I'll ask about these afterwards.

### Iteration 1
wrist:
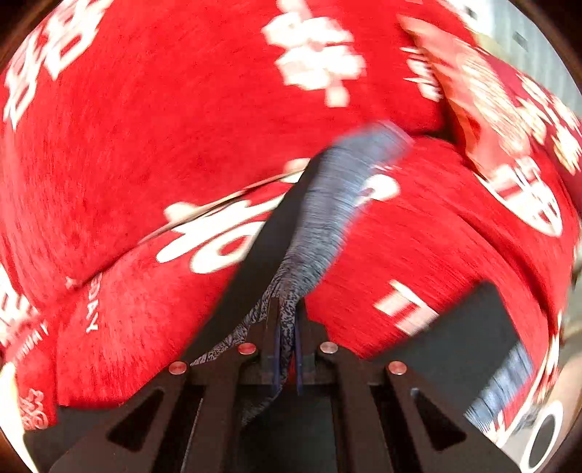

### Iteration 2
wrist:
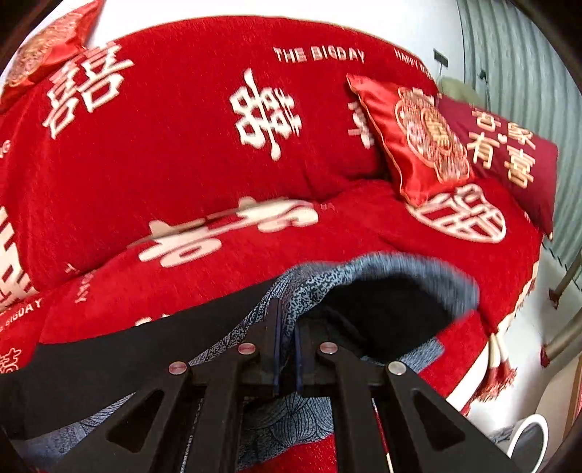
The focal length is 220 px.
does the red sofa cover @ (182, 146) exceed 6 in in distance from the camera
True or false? true
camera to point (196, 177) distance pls Maybe 15.2 in.
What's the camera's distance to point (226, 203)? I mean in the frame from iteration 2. About 17.5 in from the camera.
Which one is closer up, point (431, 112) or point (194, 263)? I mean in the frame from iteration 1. Point (194, 263), I think.
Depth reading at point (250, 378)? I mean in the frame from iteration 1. Around 2.7 in.
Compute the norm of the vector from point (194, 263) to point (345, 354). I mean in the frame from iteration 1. Best guess: 9.5 in.
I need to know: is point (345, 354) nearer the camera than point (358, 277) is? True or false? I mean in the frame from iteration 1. true
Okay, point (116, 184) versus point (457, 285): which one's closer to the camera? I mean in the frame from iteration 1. Point (457, 285) is closer to the camera.
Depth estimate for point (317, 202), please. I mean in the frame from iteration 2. Maybe 20.5 in.
